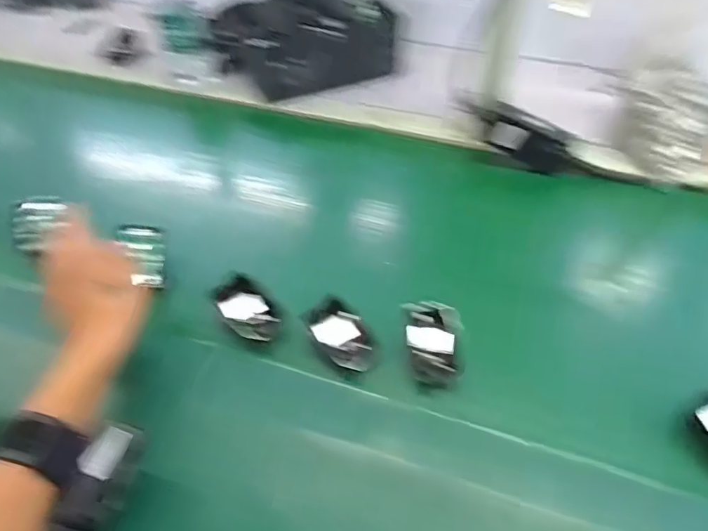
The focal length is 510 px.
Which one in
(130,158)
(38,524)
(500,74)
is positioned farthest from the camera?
(130,158)

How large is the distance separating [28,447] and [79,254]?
0.157 meters

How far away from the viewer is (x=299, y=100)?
2.545 ft

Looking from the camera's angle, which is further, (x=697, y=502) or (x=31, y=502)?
(x=697, y=502)

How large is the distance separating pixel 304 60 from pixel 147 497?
61.2 centimetres

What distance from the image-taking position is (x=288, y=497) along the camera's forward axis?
0.468 m

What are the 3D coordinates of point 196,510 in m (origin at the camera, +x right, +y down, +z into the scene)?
(-0.128, 0.200, 0.423)

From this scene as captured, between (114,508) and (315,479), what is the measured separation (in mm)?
179

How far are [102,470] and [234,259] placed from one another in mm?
297

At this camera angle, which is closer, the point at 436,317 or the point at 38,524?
the point at 38,524

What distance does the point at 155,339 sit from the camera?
1.644ft

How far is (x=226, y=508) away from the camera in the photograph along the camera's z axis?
439mm

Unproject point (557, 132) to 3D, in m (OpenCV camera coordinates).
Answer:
(0.261, -0.170, 0.650)

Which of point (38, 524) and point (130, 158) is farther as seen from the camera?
point (130, 158)

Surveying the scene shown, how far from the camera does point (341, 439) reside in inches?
19.82

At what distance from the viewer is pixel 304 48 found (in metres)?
0.760

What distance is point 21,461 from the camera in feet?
1.105

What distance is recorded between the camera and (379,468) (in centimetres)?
50.4

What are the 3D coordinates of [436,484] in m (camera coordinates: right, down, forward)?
(0.081, 0.215, 0.502)

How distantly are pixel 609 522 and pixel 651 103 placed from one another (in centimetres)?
48.4

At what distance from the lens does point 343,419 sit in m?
0.509

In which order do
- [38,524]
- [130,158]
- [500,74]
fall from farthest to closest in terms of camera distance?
1. [130,158]
2. [500,74]
3. [38,524]

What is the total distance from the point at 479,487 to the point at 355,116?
0.529 meters
